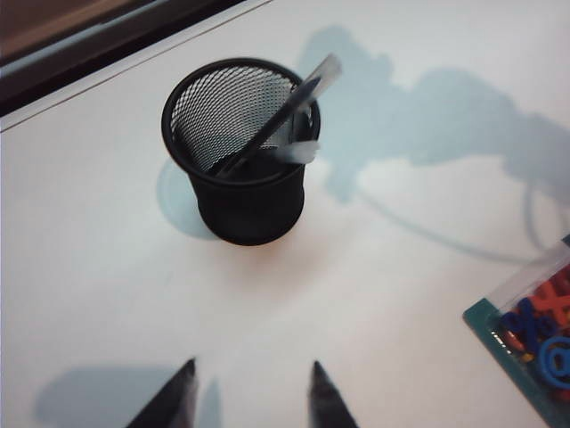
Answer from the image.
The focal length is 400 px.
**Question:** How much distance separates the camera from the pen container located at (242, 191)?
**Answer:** Approx. 223 mm.

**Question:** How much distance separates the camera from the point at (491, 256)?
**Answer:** Approx. 305 mm.

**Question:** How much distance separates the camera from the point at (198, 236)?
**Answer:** Approx. 305 mm.

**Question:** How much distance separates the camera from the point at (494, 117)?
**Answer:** Approx. 360 mm.

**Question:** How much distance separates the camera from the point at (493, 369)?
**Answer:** Approx. 271 mm.

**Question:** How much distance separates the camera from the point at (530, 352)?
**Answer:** Approx. 269 mm.

